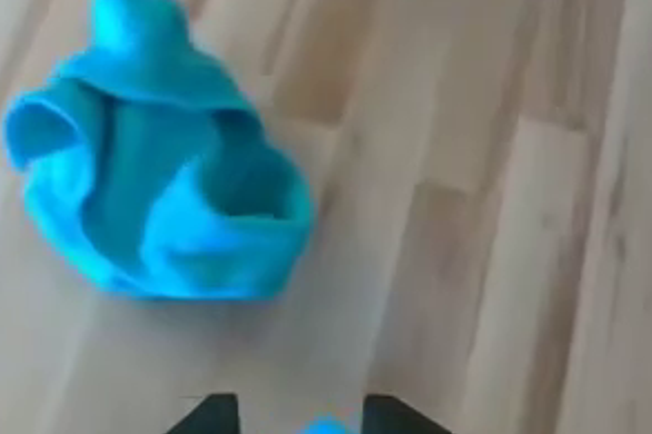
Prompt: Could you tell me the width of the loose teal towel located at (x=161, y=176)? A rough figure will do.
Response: 11 centimetres

